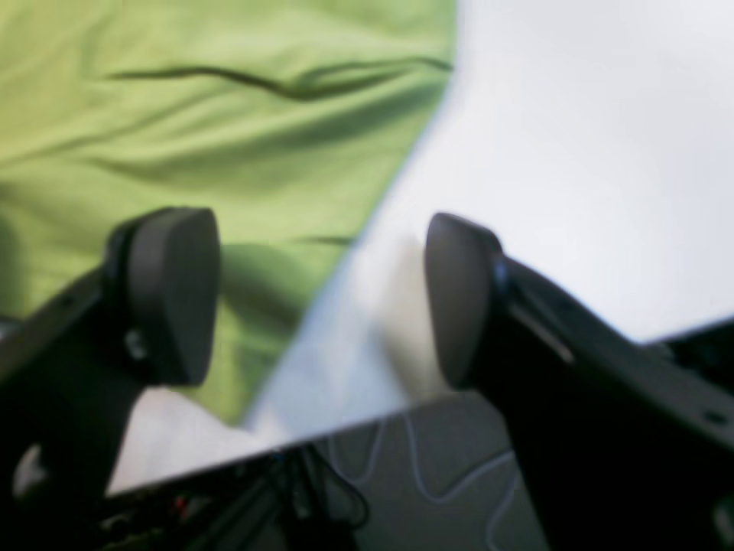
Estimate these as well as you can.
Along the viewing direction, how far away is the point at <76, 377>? 6.3 cm
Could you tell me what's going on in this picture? Two dark gripper fingers reach in from the sides over a white tabletop, where a piece of green fabric is spread out. Past the edge of the table there is a dark grey area with some cables and other blurry clutter.
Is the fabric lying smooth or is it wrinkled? Wrinkled, with several creases
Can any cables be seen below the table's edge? Yes, some thin cables are visible down there.
